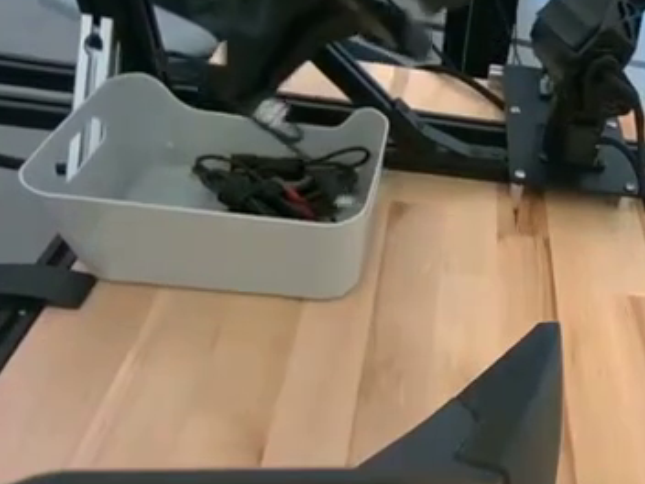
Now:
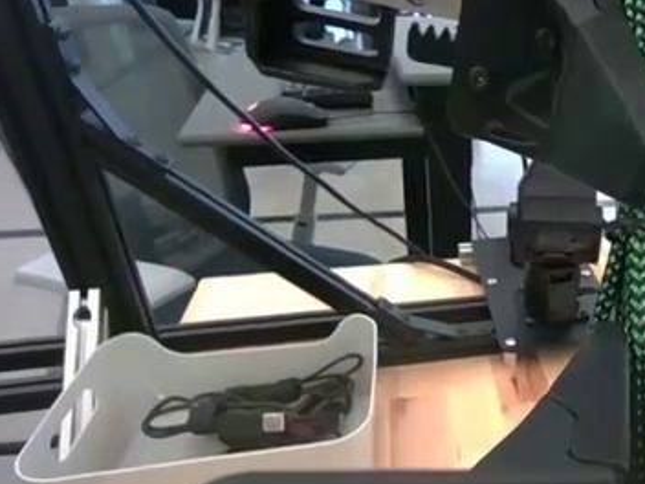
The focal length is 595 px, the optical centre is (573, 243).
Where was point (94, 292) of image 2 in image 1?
[106, 22]
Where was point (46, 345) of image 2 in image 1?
[61, 69]
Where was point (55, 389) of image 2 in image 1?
[65, 112]
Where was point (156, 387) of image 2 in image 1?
[165, 134]
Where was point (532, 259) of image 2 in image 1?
[560, 95]
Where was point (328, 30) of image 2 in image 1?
out of view
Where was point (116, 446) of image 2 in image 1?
[121, 179]
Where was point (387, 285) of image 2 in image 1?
[408, 88]
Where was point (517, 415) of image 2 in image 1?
[511, 245]
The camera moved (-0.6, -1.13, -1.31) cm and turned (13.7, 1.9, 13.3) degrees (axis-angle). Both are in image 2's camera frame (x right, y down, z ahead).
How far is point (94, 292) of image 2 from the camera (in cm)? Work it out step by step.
Match in image 1: (106, 22)
Lens distortion: too large to triangulate
Depth ≈ 43.1 cm
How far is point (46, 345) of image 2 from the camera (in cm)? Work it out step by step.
Match in image 1: (61, 69)
Lens distortion: too large to triangulate
Depth ≈ 49.8 cm
